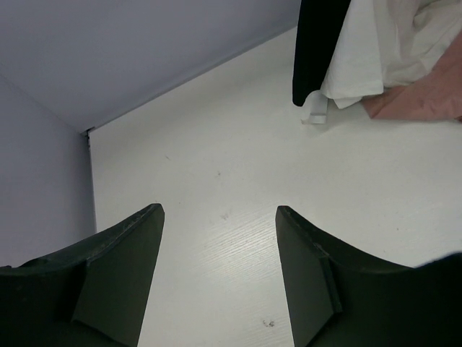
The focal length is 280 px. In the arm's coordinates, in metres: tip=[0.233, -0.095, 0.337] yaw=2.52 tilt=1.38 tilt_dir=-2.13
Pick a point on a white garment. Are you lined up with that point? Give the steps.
White garment: pixel (392, 43)
Where the gripper would land if lowered straight down: (291, 285)
Gap right in the image ≈ 0.186 m
Gap up in the image ≈ 0.295 m
Image right, in the arm's axes = (cos(yaw), sin(yaw)) = (cos(2.52), sin(2.52)) = (-0.813, 0.582)
Image up, in the arm's axes = (-sin(yaw), cos(yaw)) = (-0.582, -0.813)
Move = gap right * image right + gap up * image up = 0.186 * (-0.813, 0.582) + 0.295 * (-0.582, -0.813) = (-0.323, -0.132) m
New position = tip + move = (0.233, -0.095) + (-0.323, -0.132) = (-0.090, -0.227) m
Distance to move = sqrt((-0.323)^2 + (-0.132)^2) = 0.349 m
Lined up (within 0.02 m)? 0.349 >= 0.02, so no
